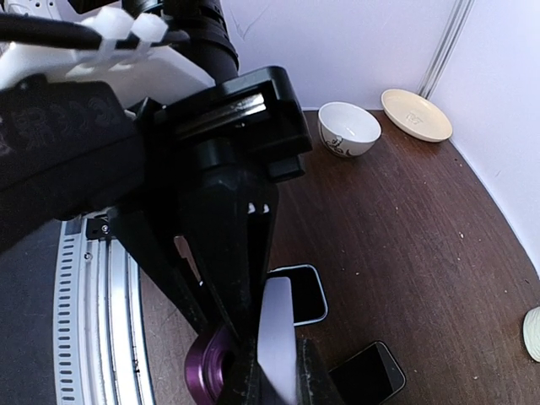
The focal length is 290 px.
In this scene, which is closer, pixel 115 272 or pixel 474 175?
pixel 115 272

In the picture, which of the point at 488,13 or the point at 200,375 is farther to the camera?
the point at 488,13

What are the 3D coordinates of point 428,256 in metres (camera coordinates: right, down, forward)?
(0.245, 0.090, 0.405)

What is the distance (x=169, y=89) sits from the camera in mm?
79

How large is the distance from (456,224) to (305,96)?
43.2 cm

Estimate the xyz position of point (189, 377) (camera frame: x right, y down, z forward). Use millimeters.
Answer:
(-27, 56, 75)

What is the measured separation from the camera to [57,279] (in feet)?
0.99

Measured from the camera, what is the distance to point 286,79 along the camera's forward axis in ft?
0.29

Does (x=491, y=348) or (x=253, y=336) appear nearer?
(x=253, y=336)

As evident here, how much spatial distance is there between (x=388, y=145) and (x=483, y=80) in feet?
1.02

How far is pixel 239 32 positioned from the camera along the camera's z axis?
0.47 metres

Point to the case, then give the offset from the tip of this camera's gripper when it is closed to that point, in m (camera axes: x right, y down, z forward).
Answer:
(207, 371), offset (-0.023, 0.000, -0.014)

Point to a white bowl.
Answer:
(348, 128)

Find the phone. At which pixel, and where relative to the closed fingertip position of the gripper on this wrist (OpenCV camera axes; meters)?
[278, 333], offset (0.000, -0.014, -0.011)

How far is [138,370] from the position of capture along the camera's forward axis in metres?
0.26

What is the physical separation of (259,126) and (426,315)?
0.38 metres

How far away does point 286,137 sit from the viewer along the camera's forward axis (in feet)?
0.33

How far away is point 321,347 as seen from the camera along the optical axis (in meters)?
0.31

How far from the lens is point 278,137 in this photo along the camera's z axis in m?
0.10

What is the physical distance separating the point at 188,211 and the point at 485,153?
717 mm
